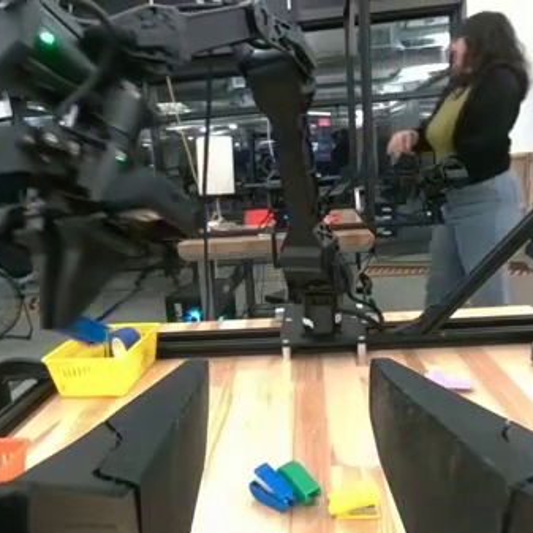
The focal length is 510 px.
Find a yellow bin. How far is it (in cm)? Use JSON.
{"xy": [89, 374], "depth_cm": 65.1}
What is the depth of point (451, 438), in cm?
7.2
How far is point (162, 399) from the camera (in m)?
0.083
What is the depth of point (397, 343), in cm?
73.7
